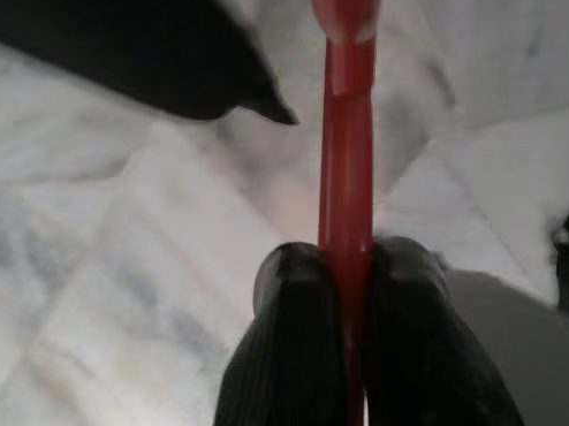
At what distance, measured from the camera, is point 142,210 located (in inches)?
25.88

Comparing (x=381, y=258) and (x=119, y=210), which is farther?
(x=119, y=210)

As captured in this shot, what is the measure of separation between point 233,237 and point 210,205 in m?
0.054

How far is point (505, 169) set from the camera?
0.589 m

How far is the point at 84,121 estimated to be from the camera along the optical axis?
2.194 ft

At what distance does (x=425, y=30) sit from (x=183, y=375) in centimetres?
56.8

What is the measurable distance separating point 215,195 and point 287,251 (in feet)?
1.850

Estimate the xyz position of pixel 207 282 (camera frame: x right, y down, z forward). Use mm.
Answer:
(-105, 97, 646)

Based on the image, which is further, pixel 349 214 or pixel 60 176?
pixel 60 176

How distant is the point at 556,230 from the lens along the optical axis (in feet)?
1.910

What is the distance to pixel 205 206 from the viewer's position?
0.643 meters

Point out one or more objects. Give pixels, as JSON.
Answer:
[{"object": "red hanger", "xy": [344, 175]}]

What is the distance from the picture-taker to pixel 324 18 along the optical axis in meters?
0.075

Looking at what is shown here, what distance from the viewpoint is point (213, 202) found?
0.641 m

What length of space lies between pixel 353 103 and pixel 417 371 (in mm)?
48

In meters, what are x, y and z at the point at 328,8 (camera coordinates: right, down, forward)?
(0.007, -0.031, 0.073)

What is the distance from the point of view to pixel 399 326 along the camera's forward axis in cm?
6.5
